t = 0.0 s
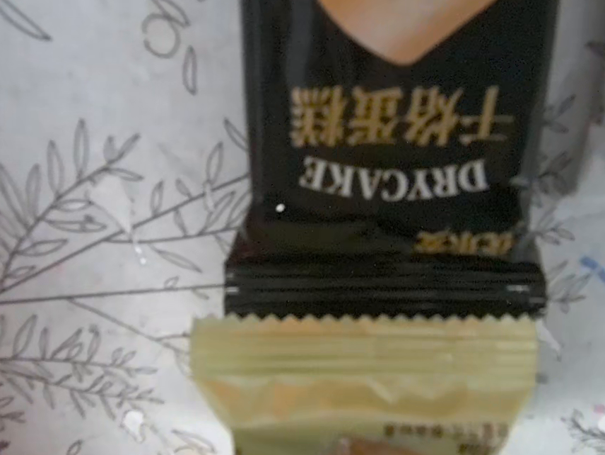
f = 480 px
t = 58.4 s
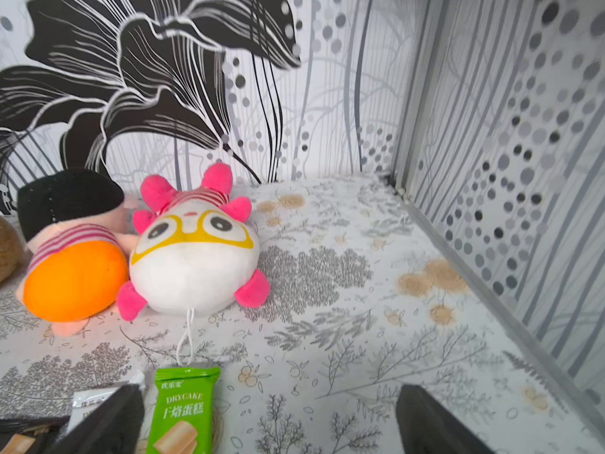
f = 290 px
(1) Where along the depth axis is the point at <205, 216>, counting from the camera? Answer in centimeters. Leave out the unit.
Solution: 26.2
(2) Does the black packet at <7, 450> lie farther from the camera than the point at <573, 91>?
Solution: nope
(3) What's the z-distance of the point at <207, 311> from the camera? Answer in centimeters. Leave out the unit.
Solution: 24.2
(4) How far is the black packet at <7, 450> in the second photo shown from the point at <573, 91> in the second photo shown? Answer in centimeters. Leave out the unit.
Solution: 51.0
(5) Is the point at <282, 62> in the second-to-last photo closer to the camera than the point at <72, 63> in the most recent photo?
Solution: yep
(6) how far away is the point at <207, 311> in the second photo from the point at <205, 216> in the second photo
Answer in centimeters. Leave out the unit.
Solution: 8.1
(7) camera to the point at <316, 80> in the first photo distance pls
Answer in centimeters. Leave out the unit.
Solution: 6.4
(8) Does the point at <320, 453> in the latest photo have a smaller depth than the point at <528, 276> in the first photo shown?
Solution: nope
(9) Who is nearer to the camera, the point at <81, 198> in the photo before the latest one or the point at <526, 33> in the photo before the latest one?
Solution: point at <526, 33> in the photo before the latest one
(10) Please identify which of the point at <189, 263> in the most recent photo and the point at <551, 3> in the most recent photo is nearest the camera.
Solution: point at <189, 263> in the most recent photo
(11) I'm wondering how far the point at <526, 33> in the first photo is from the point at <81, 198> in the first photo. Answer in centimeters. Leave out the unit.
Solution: 7.8
